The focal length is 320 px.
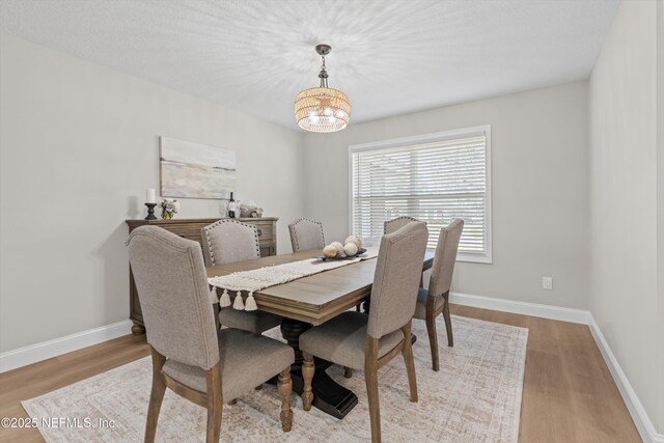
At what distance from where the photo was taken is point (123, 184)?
296 cm

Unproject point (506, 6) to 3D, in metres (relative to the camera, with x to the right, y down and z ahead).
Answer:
(1.12, -1.38, 2.03)

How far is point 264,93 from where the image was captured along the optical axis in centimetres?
344

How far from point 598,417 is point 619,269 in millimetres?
947

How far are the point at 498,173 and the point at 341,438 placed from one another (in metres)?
3.17

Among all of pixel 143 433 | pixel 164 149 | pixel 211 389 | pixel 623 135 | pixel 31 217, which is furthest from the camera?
pixel 164 149

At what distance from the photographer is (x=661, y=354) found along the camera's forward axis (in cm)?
141

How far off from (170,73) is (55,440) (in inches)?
112

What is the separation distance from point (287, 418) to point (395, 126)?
3665 millimetres

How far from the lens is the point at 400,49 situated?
8.32 feet

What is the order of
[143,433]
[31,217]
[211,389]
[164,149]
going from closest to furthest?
1. [211,389]
2. [143,433]
3. [31,217]
4. [164,149]

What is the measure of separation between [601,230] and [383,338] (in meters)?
2.26

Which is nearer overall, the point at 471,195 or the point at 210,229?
the point at 210,229

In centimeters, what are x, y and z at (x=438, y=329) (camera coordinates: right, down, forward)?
(102, 103, 303)

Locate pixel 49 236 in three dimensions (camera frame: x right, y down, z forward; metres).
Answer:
(-2.25, 0.12, 2.52)

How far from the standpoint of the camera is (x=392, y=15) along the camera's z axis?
2107 mm

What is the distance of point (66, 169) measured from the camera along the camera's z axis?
2605 mm

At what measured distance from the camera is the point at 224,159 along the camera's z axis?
3.83 m

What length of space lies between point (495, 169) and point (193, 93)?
3470 mm

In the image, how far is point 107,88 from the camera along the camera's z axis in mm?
2848

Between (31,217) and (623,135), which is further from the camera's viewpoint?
(31,217)

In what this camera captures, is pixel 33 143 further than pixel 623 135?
Yes

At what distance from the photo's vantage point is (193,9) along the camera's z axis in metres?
2.04
